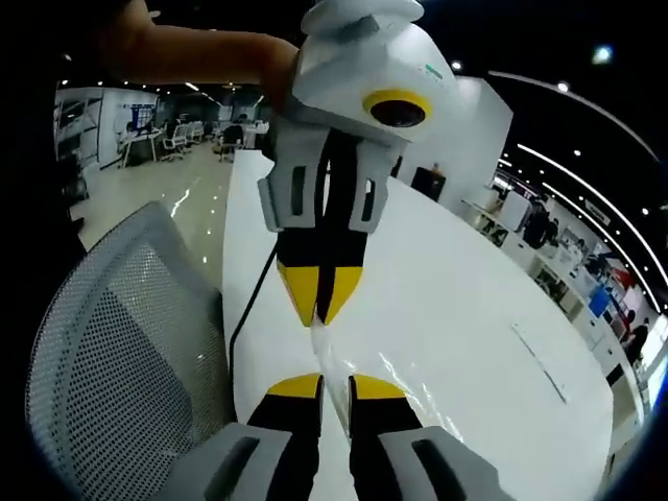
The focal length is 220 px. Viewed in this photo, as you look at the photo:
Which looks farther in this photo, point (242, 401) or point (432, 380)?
point (432, 380)

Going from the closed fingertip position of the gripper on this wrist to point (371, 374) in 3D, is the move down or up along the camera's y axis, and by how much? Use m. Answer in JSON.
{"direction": "down", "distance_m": 0.077}

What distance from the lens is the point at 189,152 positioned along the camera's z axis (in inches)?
162.80

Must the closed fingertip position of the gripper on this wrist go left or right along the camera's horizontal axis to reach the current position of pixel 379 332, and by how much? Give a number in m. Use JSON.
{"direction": "right", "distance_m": 0.056}

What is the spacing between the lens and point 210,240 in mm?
1817

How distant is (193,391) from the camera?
162 millimetres

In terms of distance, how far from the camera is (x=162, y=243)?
19.1 cm

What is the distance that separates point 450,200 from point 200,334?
268.8 cm

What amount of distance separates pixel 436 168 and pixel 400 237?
2.11m

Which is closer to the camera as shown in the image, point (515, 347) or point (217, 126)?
point (515, 347)

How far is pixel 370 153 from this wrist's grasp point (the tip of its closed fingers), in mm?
130

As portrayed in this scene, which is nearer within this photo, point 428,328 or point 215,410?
point 215,410

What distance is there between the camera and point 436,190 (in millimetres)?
2206

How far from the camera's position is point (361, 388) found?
91 millimetres

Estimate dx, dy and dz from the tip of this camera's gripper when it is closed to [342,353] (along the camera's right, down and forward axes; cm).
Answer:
(0.0, 5.4, 14.1)

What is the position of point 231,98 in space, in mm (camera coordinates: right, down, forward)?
(-2611, -4303, 3912)

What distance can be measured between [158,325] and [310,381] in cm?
17.3

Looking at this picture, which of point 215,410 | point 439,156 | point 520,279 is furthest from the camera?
point 439,156

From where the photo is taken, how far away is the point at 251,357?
0.23m

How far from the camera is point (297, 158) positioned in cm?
11.5

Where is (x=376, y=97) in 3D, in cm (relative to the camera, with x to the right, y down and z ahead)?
(1.7, -6.8, 6.7)

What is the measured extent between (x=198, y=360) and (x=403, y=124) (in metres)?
0.27

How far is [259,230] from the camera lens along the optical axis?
18.21 inches

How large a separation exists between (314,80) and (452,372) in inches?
14.36

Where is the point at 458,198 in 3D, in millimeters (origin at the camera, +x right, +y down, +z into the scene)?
(1475, -822, 2229)

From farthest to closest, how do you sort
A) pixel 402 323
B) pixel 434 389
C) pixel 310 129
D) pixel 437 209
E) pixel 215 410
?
pixel 437 209 → pixel 402 323 → pixel 434 389 → pixel 215 410 → pixel 310 129

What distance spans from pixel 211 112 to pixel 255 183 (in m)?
5.62
